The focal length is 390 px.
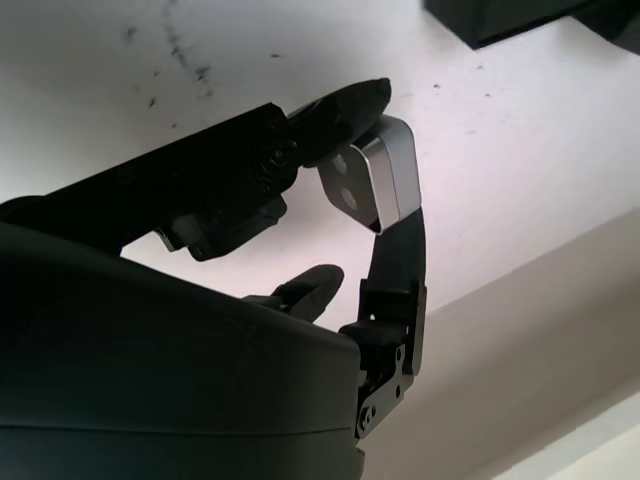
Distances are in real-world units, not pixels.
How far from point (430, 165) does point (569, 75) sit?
0.366 feet

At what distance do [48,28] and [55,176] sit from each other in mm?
66

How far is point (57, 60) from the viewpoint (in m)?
0.137

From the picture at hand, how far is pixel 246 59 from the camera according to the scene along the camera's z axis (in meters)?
0.165

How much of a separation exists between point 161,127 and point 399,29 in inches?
4.61

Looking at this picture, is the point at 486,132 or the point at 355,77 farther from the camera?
the point at 486,132

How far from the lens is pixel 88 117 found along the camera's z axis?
15.8 centimetres

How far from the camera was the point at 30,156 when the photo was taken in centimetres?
16.0

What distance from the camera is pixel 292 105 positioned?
190 mm

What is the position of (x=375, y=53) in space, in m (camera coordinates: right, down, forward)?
(0.022, -0.088, 0.184)

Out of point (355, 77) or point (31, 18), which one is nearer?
point (31, 18)

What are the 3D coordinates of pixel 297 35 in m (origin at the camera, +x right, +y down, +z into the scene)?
(-0.013, -0.087, 0.165)

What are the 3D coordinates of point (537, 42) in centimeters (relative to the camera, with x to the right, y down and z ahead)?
(11.9, -11.4, 22.3)

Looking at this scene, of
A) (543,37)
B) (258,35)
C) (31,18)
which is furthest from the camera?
(543,37)

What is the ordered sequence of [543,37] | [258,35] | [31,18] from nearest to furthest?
[31,18]
[258,35]
[543,37]

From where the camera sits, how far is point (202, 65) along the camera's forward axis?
160 millimetres

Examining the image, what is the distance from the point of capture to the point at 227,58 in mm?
162

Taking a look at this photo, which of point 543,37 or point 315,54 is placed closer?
point 315,54

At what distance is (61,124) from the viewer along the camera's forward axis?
0.156 m

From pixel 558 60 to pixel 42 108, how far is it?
279 mm

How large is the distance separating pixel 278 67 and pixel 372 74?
4.7 cm

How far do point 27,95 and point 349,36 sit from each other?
0.421 feet

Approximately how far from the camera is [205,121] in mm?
182
